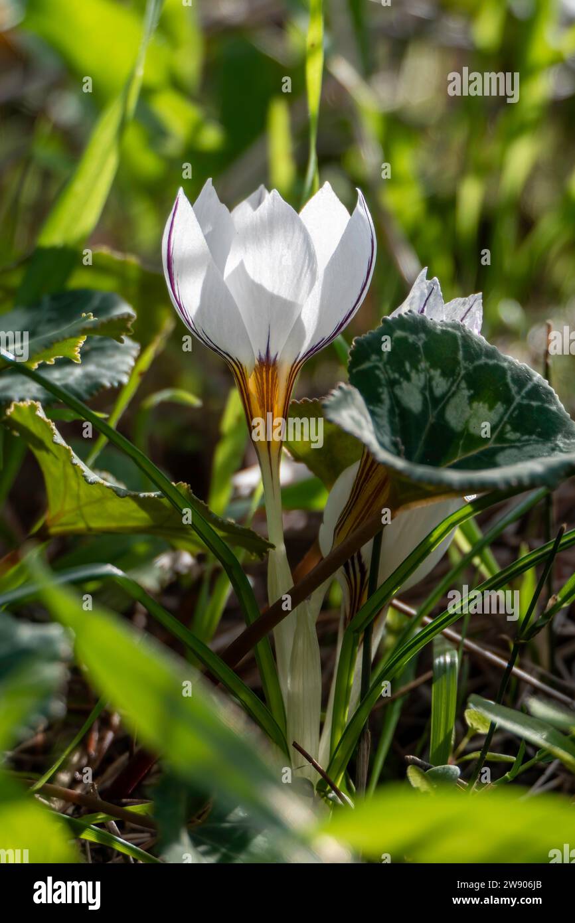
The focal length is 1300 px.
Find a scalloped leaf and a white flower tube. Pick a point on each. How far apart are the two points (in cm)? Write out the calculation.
Scalloped leaf: at (106, 497), depth ≈ 25.3 cm
White flower tube: at (269, 313), depth ≈ 23.0 cm
Gap across the image ≈ 4.6 cm
Depth gap = 25.3 - 23.0 = 2.3 cm
Distance = sqrt(gap across the image^2 + depth gap^2) = sqrt(4.6^2 + 2.3^2) = 5.1 cm
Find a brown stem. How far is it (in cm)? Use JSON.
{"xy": [301, 589], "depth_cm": 22.9}
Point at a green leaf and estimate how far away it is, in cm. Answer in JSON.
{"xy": [174, 712], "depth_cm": 16.7}
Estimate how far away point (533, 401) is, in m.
0.223
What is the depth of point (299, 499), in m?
0.336
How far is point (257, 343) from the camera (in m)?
0.235
